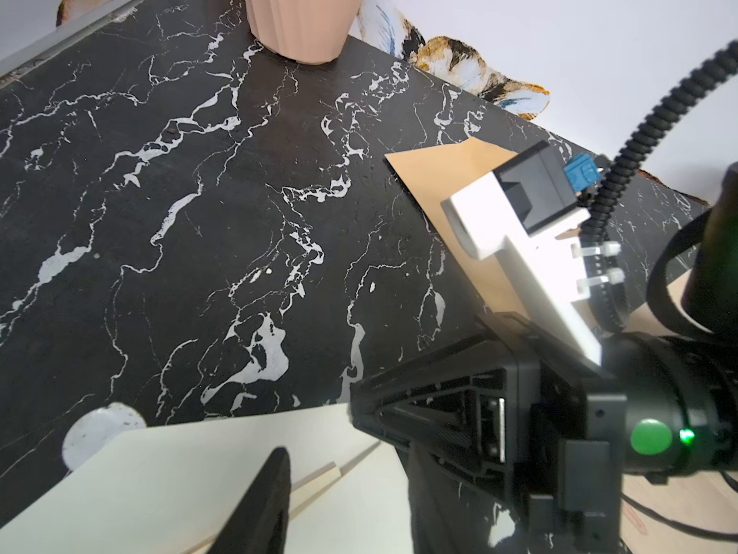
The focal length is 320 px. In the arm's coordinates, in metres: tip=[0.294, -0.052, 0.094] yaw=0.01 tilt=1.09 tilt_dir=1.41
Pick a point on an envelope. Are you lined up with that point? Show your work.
Envelope: pixel (170, 479)
Spot straight below the gripper: (299, 482)
Gap right in the picture ≈ -0.058 m
Gap up in the picture ≈ 0.000 m
Picture right, in the arm's axes = (cos(yaw), sin(yaw)) = (cos(0.01), sin(0.01)) = (1.000, 0.010)
Picture up, in the arm's axes = (-sin(yaw), cos(yaw)) = (-0.010, 1.000)
Move = gap right × picture right + gap up × picture up = -0.058 × (1.000, 0.010) + 0.000 × (-0.010, 1.000) = (-0.058, -0.001) m
New position = tip + move = (0.294, -0.052) + (-0.058, -0.001) = (0.236, -0.053) m
Length of the move = √((-0.058)² + (-0.001)²) = 0.058 m
Lined up (within 0.02 m)? 0.058 ≥ 0.02, so no
